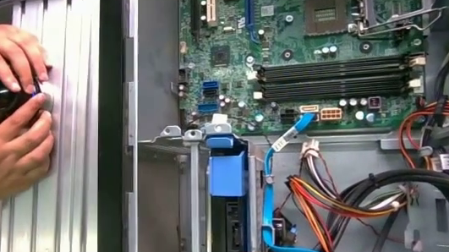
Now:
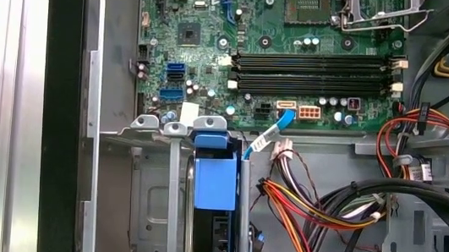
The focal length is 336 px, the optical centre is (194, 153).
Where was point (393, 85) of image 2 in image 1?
[410, 82]
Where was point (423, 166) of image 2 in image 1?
[441, 155]
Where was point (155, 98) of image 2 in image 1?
[194, 112]
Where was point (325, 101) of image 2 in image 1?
[345, 102]
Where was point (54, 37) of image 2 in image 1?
[103, 75]
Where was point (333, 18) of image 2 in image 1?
[350, 25]
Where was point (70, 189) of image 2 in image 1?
[118, 183]
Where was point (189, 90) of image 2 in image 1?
[222, 103]
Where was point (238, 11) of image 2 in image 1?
[260, 31]
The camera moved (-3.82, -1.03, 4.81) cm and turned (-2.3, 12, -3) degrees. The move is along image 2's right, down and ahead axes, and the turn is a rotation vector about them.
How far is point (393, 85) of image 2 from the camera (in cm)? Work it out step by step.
Match in image 1: (410, 82)
Lens distortion: small
Corrected for the turn = (410, 82) rotated by (2.3, -12, 3) degrees = (326, 84)
Disparity in x = 326 - 393 = -67 px
Pixels from centre = 326 - 194 = 132 px
Depth = (focal length × move right - pixels from centre × move ahead) / disparity = (336 × (-3.82) - 132 × 4.81) / (-67) = (-1283.52 - 634.92) / (-67) = -1918.44 / (-67) = 28.6 cm
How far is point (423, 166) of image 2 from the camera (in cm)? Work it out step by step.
Match in image 1: (441, 155)
Lens distortion: small
Corrected for the turn = (441, 155) rotated by (2.3, -12, 3) degrees = (346, 152)
Disparity in x = 346 - 423 = -77 px
Pixels from centre = 346 - 194 = 152 px
Depth = (focal length × move right - pixels from centre × move ahead) / disparity = (336 × (-3.82) - 152 × 4.81) / (-77) = (-1283.52 - 731.12) / (-77) = -2014.64 / (-77) = 26.2 cm
